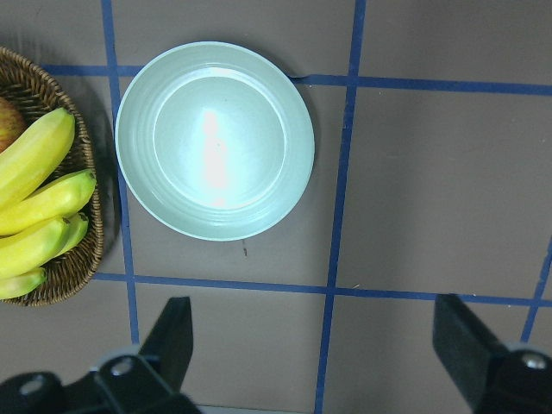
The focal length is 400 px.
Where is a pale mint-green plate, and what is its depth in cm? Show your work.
Position in the image: (216, 140)
Endpoints: (215, 42), (215, 240)
Size in the image = 240 - 42 = 198 px
Actual size ~ 19.5 cm
Distance = focal length * actual size / size in the image = 400 * 19.5 / 198 = 39.4 cm
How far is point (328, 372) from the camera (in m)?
0.52
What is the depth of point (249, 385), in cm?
52.8
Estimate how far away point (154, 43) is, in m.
0.39
